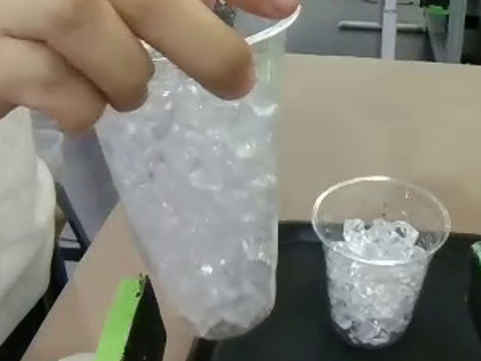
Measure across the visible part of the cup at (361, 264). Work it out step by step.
True size ≈ 12.0 cm
Edge pixels: (334, 328), (397, 181)
Size in the image = √((397 - 334)² + (328 - 181)²) = 160 px
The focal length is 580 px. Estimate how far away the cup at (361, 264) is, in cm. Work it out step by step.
Distance from the camera = focal length × true size / size in the image = 580 × 12.0 / 160 = 43.5 cm
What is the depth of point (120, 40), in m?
0.159
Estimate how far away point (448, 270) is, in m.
0.478
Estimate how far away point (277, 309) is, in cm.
43.8
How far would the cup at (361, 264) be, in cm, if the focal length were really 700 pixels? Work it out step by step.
Distance from the camera = focal length × true size / size in the image = 700 × 12.0 / 160 = 52.5 cm
